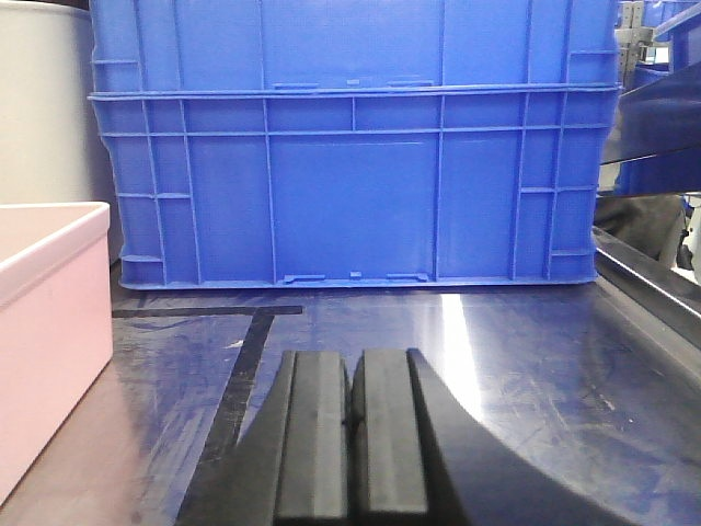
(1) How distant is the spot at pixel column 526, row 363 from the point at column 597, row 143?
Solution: 21.3 cm
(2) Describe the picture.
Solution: A gripper's two grey fingers point over a shiny dark table marked with black tape, with a large blue plastic container at the back and part of a pink bin on the left.
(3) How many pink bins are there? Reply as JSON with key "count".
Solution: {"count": 1}
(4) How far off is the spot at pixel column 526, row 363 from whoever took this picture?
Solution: 35.9 cm
